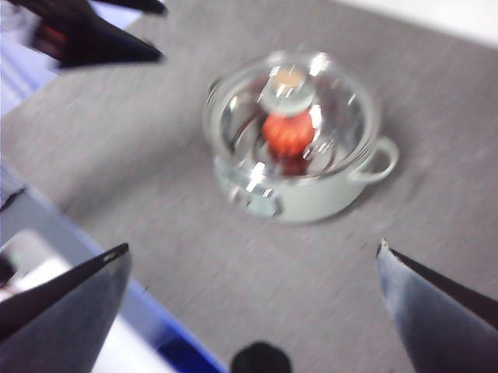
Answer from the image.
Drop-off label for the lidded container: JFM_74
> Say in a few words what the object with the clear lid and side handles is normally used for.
Cooking food
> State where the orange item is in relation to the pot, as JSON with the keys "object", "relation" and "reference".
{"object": "orange item", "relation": "in", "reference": "pot"}
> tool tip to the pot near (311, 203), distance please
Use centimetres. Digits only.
34.6
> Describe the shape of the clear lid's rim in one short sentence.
The lid's rim is round.
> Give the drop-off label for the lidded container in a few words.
JFM_74
